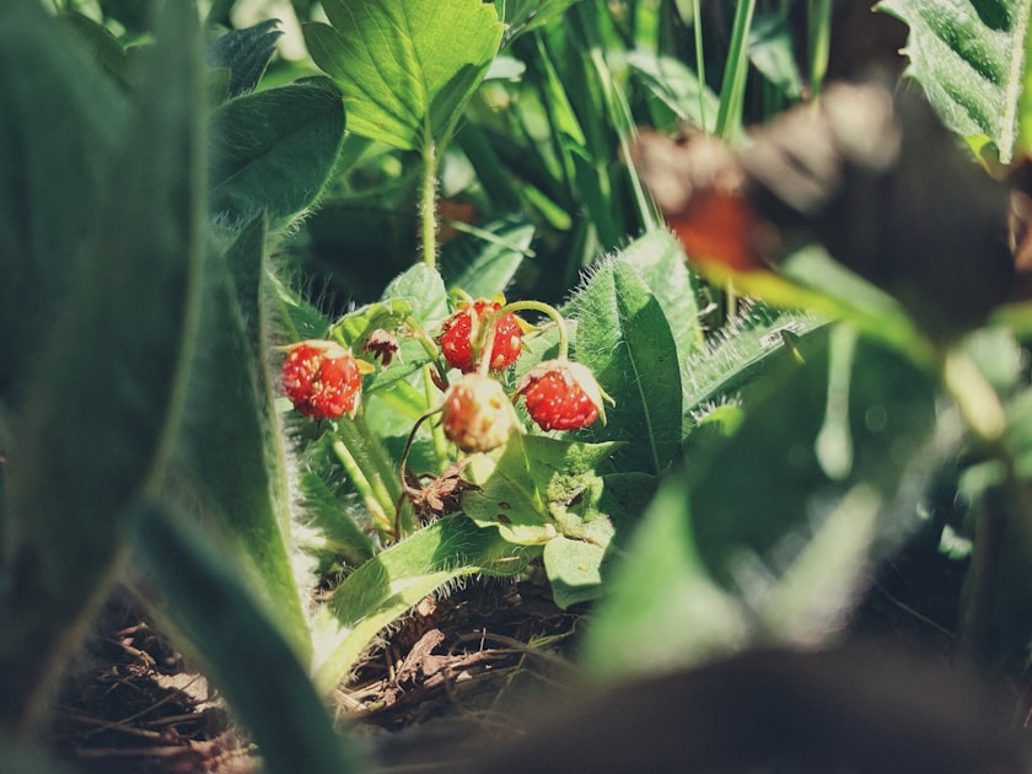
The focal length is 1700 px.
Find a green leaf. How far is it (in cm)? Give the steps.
Position in the image: (240, 439)
Edge pixels: (214, 262), (302, 656)
Span in pixels = sqrt((302 - 214)^2 + (656 - 262)^2) = 404 px
True span: about 5.2 cm
Distance from the camera = focal length * true span / span in pixels = 1700 * 5.2 / 404 = 21.9 cm
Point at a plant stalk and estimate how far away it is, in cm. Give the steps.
Position in the image: (430, 204)
Edge pixels: (429, 267), (430, 141)
Span in pixels = sqrt((430 - 429)^2 + (267 - 141)^2) = 126 px
True span: about 2.2 cm
Distance from the camera = focal length * true span / span in pixels = 1700 * 2.2 / 126 = 29.7 cm
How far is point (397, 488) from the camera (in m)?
0.272
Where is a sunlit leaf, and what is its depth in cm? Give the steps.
Position in the image: (401, 589)
Edge pixels: (315, 648), (492, 530)
Span in pixels = sqrt((492 - 315)^2 + (648 - 530)^2) = 213 px
True span: about 3.1 cm
Distance from the camera = focal length * true span / span in pixels = 1700 * 3.1 / 213 = 24.7 cm
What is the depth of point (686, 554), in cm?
17.2
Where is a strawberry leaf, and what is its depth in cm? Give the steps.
Position in the image: (632, 364)
Edge pixels: (614, 261), (654, 472)
Span in pixels = sqrt((654 - 614)^2 + (472 - 261)^2) = 215 px
True span: about 3.3 cm
Distance from the camera = focal length * true span / span in pixels = 1700 * 3.3 / 215 = 26.1 cm
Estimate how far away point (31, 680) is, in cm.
18.5
